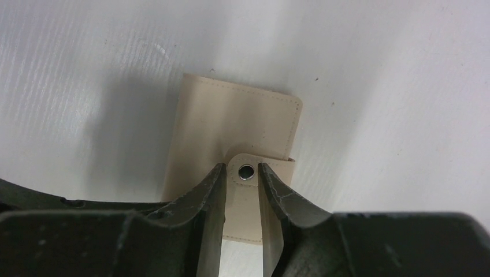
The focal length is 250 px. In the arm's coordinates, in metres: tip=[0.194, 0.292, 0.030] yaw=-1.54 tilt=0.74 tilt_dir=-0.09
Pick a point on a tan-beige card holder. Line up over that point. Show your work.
Tan-beige card holder: at (237, 119)
Spot straight below the gripper: (240, 166)
Gap right in the image ≈ -0.002 m
Gap up in the image ≈ 0.028 m
Image right, in the arm's axes = (cos(yaw), sin(yaw)) = (cos(-1.54), sin(-1.54)) = (0.031, -1.000)
Image up, in the arm's axes = (-sin(yaw), cos(yaw)) = (1.000, 0.031)
Move = gap right · image right + gap up · image up = -0.002 · (0.031, -1.000) + 0.028 · (1.000, 0.031) = (0.028, 0.003) m
Target = tip + move = (0.194, 0.292) + (0.028, 0.003) = (0.222, 0.295) m
Length of the move = √(0.028² + 0.003²) = 0.028 m
Lined up before moving (within 0.02 m)? 0.028 ≥ 0.02, so no
